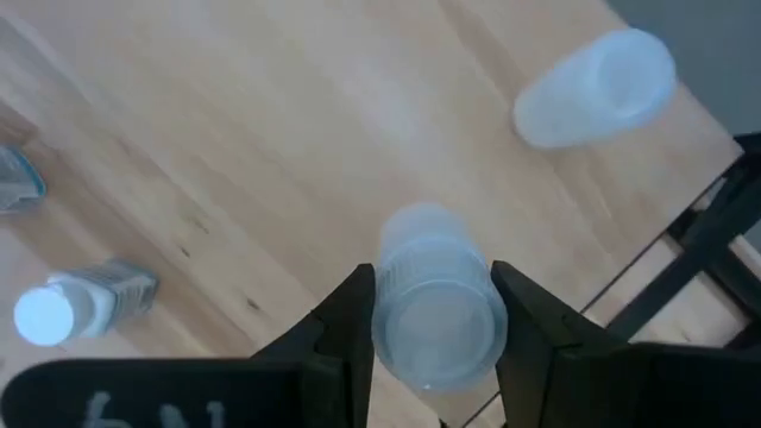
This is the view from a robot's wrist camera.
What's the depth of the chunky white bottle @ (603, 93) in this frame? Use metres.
0.117
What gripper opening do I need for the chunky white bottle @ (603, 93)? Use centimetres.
3.0
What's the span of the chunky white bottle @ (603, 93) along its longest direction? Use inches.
2.6
